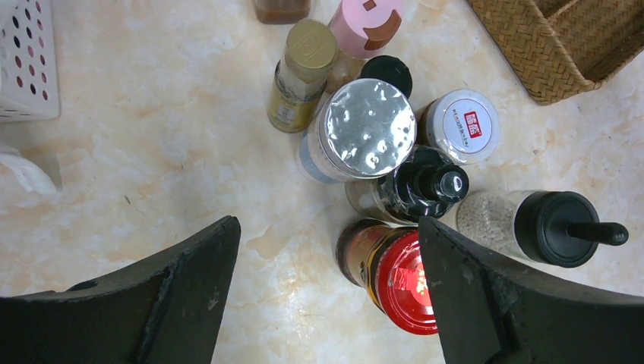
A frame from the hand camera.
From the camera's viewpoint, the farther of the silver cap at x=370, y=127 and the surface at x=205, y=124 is the surface at x=205, y=124.
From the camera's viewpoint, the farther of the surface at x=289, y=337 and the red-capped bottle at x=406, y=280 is the surface at x=289, y=337.
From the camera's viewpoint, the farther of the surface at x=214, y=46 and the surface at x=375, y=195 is the surface at x=214, y=46.
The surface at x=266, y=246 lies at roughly 320 millimeters from the camera.
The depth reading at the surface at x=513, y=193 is 302 millimeters.
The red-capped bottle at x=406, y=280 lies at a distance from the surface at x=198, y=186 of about 210 millimeters.
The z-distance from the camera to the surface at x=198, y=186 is 310 millimeters.
